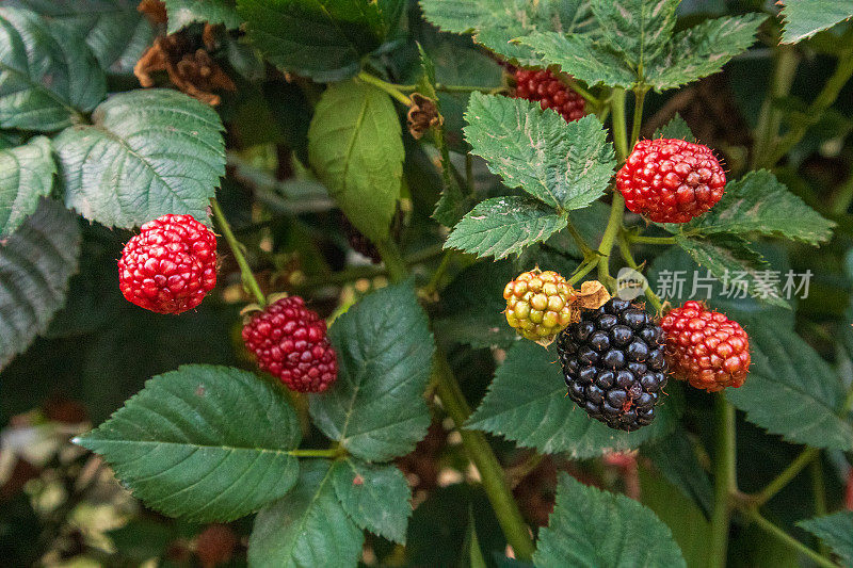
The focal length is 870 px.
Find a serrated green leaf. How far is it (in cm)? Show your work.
Pixel: (203, 443)
Edge pixels: (77, 441), (296, 443)
Size in pixels = √((296 − 77)² + (443 − 441)²) = 219 px
Real size ≈ 4.9 cm
Distance = focal length × real size ÷ size in pixels = 870 × 4.9 ÷ 219 = 19.5 cm
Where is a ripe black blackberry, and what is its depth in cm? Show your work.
Pixel: (614, 363)
Edge pixels: (601, 306), (629, 431)
Size in pixels = √((629 − 601)² + (431 − 306)²) = 128 px
Real size ≈ 2.4 cm
Distance = focal length × real size ÷ size in pixels = 870 × 2.4 ÷ 128 = 16.3 cm
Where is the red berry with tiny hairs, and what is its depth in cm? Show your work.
Pixel: (671, 180)
Edge pixels: (616, 179), (725, 180)
Size in pixels = √((725 − 616)² + (180 − 179)²) = 109 px
Real size ≈ 2.0 cm
Distance = focal length × real size ÷ size in pixels = 870 × 2.0 ÷ 109 = 16.0 cm
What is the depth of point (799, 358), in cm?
23.0
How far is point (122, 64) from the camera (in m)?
0.23
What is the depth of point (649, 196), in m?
0.16
